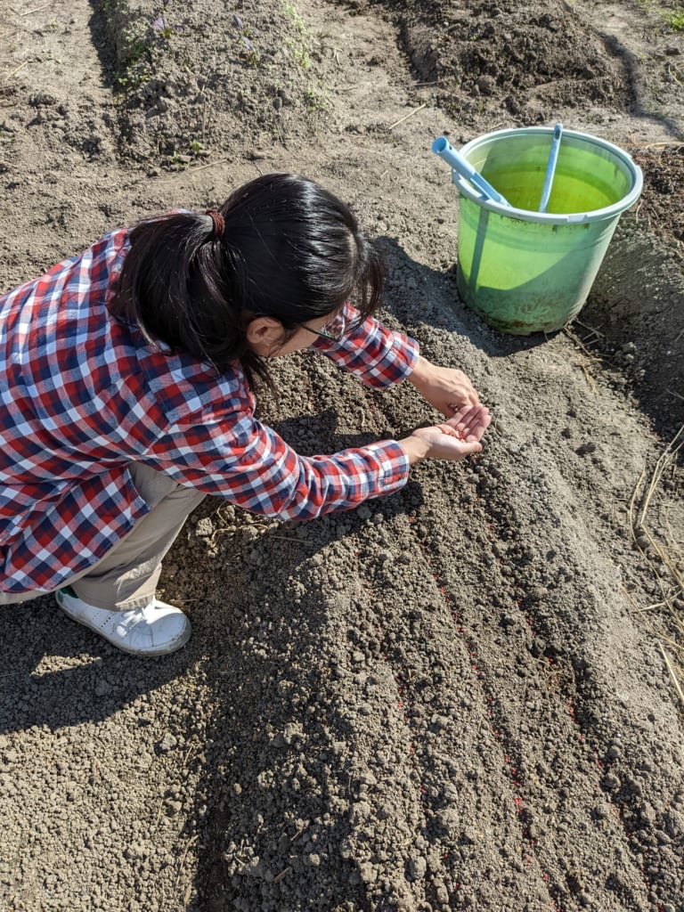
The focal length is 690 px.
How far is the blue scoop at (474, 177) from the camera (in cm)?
226.0
